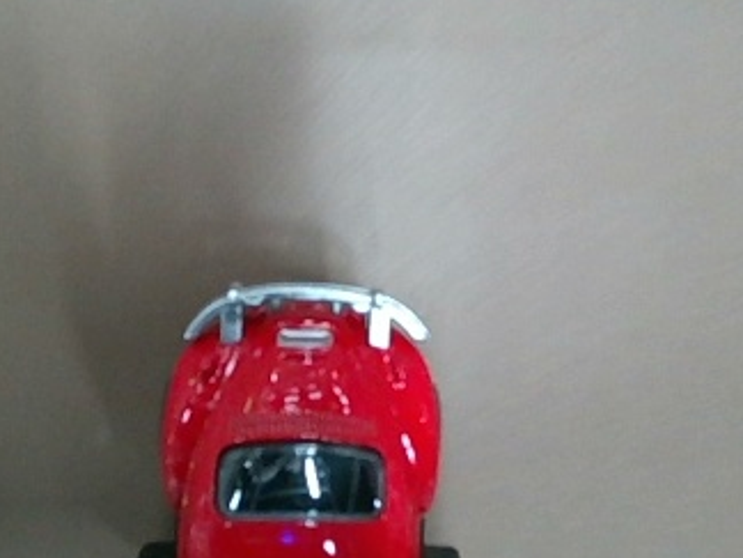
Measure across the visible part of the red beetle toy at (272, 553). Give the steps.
True size: about 3.6 cm
Endpoints: (180, 553), (420, 553)
Apparent size = 420 - 180 = 240 px
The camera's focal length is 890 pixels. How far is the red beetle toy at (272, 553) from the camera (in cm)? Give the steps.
Depth = focal length * true size / apparent size = 890 * 3.6 / 240 = 13.3 cm
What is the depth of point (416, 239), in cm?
18.2
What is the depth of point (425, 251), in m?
0.183
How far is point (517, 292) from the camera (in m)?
0.187
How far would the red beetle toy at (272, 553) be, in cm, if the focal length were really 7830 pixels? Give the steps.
Depth = focal length * true size / apparent size = 7830 * 3.6 / 240 = 117.5 cm
